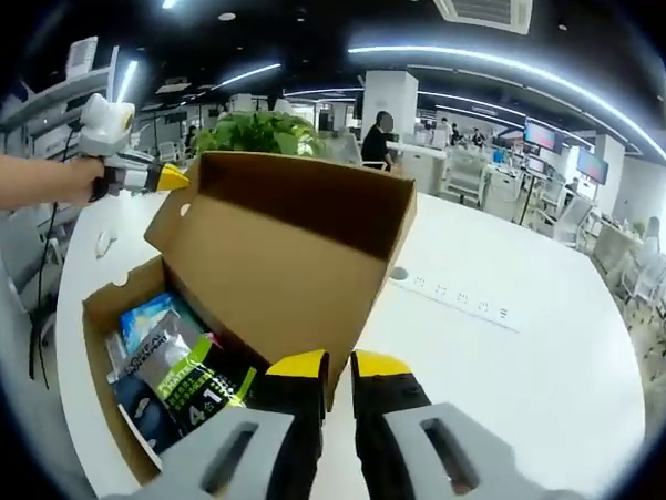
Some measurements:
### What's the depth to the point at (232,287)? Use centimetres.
It's about 20.9 centimetres away.

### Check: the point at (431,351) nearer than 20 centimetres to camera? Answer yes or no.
No.

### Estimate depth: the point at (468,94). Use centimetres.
That's 417.7 centimetres.

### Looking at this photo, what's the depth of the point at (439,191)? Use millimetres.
Roughly 2857 millimetres.

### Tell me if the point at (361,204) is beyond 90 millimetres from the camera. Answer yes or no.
Yes.

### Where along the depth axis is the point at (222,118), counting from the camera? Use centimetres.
Around 49.2 centimetres.

